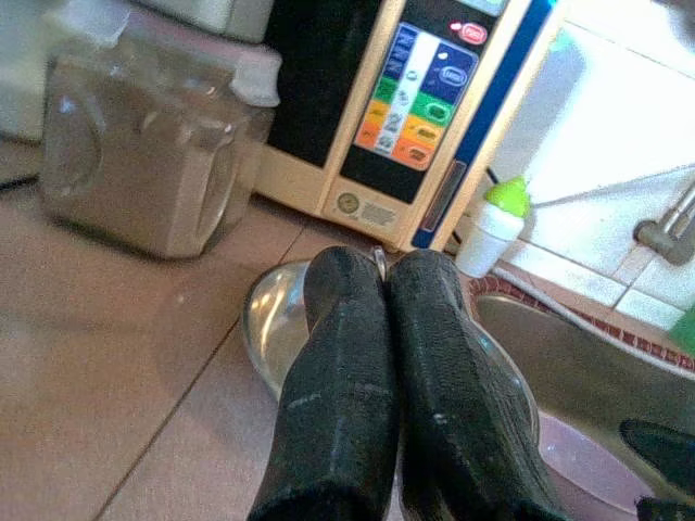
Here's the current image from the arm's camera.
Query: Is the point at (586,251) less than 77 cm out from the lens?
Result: yep
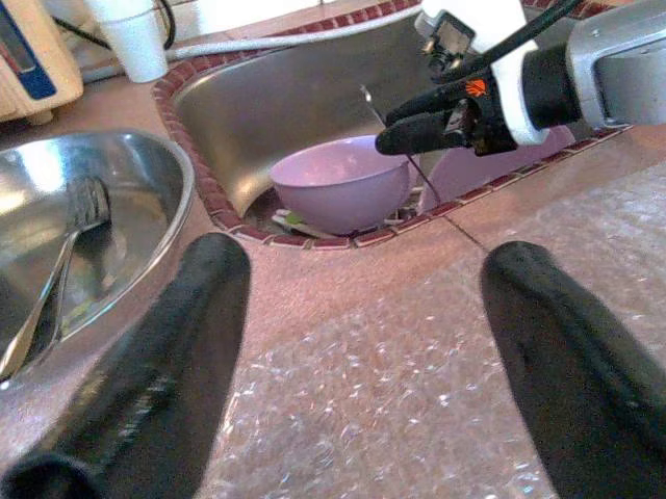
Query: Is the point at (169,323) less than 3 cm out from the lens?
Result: nope
